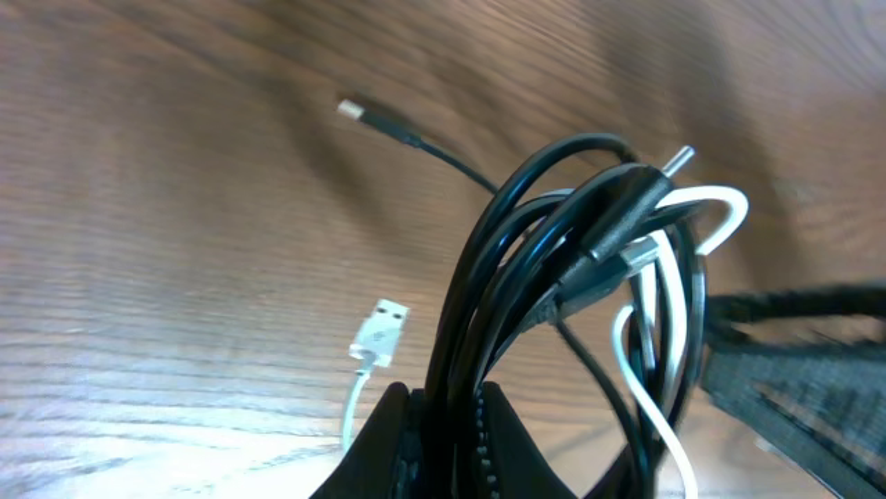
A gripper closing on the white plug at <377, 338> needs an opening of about 0.023 m.
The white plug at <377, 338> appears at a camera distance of 0.255 m.
